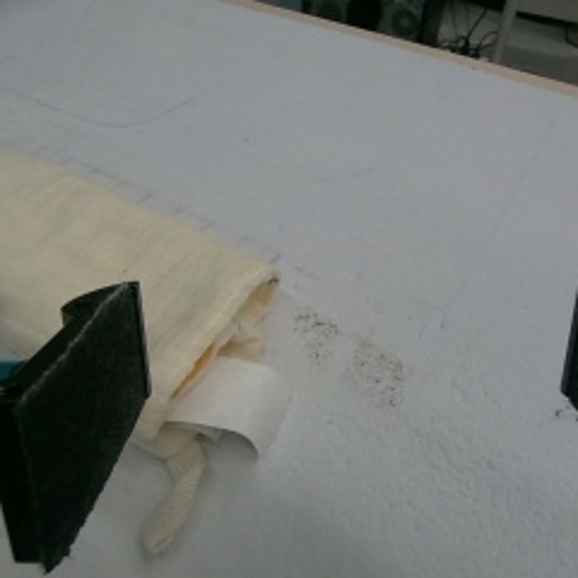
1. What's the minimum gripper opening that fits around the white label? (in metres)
Somewhere near 0.031m.
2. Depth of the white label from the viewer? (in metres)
0.168m, roughly.
